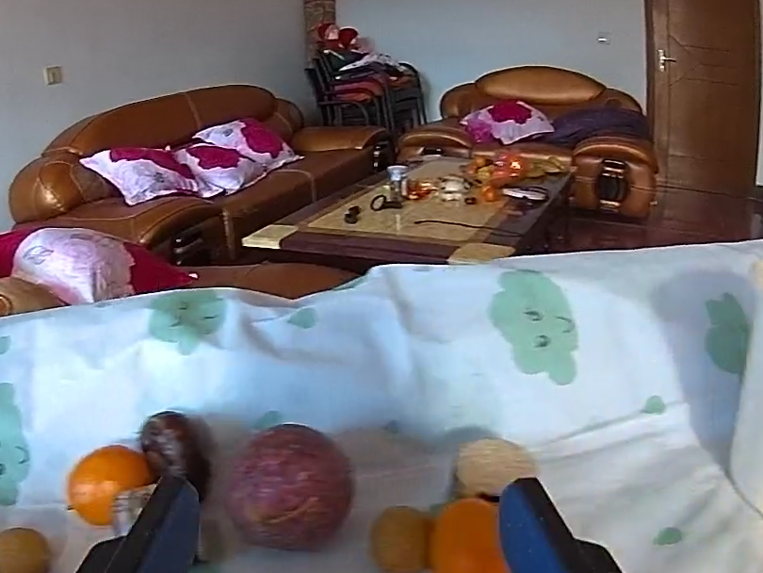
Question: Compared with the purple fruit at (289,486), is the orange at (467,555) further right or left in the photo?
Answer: right

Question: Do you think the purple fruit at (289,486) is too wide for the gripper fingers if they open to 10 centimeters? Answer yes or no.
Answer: no

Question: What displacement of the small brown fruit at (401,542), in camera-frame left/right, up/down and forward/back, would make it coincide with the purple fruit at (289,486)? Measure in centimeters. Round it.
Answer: 4 centimeters to the left, 2 centimeters up, 0 centimeters forward

